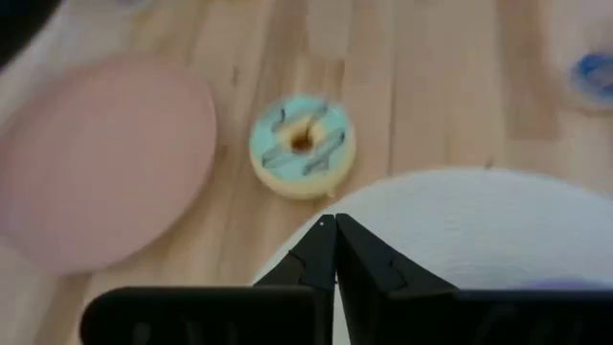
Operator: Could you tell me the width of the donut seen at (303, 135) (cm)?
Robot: 7.8 cm wide.
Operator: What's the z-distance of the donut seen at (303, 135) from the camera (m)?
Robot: Close to 0.233 m.
